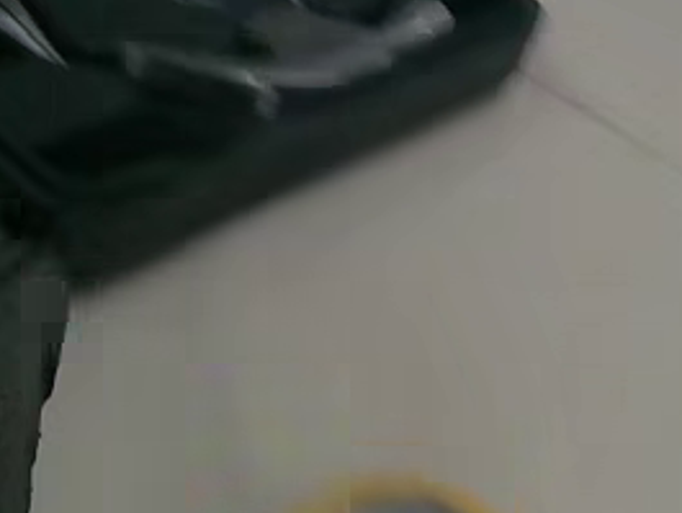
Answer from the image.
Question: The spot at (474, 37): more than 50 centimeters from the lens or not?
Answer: No.

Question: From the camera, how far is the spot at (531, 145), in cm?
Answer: From where the picture was taken, the spot at (531, 145) is about 30.0 centimeters away.

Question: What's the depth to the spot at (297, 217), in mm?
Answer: The distance between the lens and the spot at (297, 217) is 258 millimeters.

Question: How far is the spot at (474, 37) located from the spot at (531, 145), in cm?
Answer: The Euclidean distance from the spot at (474, 37) to the spot at (531, 145) measures 3.7 centimeters.

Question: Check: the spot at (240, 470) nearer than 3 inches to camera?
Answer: No.

